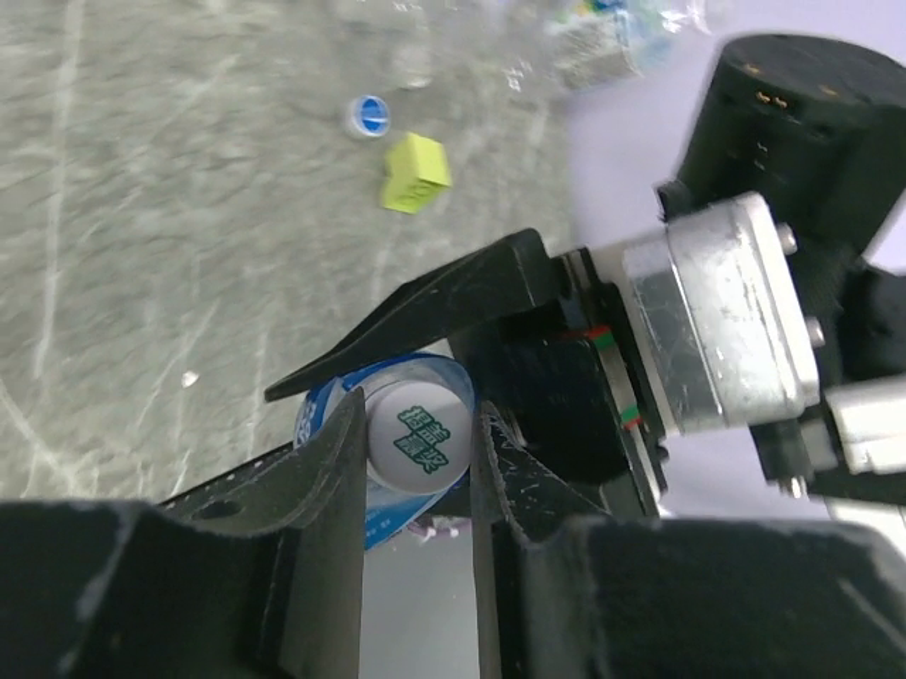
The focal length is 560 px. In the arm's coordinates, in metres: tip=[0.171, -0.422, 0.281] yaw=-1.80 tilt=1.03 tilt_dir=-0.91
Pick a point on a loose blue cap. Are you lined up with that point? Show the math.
Loose blue cap: pixel (371, 116)
Where the gripper would land if lowered straight down: (429, 408)
Error right in the picture ~ 0.163 m (measured in the arm's xy plane; from this camera angle, the point appears left of the landing spot)
Error up in the picture ~ 0.142 m
Picture right, in the arm's axes = (cos(yaw), sin(yaw)) = (cos(-1.80), sin(-1.80)) = (-0.227, -0.974)
Picture up, in the arm's axes = (-sin(yaw), cos(yaw)) = (0.974, -0.227)
Move = error right * picture right + error up * picture up = 0.163 * (-0.227, -0.974) + 0.142 * (0.974, -0.227) = (0.101, -0.191) m
Target = tip + move = (0.171, -0.422) + (0.101, -0.191) = (0.272, -0.613) m
Distance to move = sqrt(0.101**2 + (-0.191)**2) = 0.216 m
Lined up (within 0.02 m)? 0.216 >= 0.02, so no
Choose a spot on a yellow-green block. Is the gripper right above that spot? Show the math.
Yellow-green block: pixel (414, 173)
Where the gripper would land if lowered straight down: (429, 408)
Error right in the picture ~ 0.184 m (measured in the arm's xy plane; from this camera angle, the point appears left of the landing spot)
Error up in the picture ~ 0.101 m
Picture right, in the arm's axes = (cos(yaw), sin(yaw)) = (cos(-1.80), sin(-1.80)) = (-0.227, -0.974)
Picture up, in the arm's axes = (-sin(yaw), cos(yaw)) = (0.974, -0.227)
Move = error right * picture right + error up * picture up = 0.184 * (-0.227, -0.974) + 0.101 * (0.974, -0.227) = (0.057, -0.202) m
Target = tip + move = (0.171, -0.422) + (0.057, -0.202) = (0.228, -0.624) m
Distance to move = sqrt(0.057**2 + (-0.202)**2) = 0.210 m
Lined up (within 0.02 m)? 0.210 >= 0.02, so no
